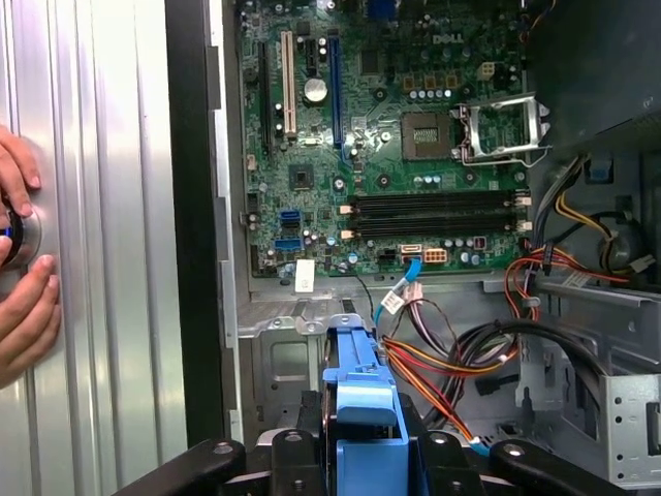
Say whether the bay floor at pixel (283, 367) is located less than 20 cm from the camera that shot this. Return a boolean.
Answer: false
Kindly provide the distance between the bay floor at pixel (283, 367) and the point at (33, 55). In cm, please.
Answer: 36.4 cm
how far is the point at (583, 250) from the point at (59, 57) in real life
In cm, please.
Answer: Somewhere around 50.5 cm.
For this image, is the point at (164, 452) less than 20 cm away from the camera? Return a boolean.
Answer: false
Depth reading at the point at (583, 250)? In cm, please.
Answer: I'd say 36.2 cm.
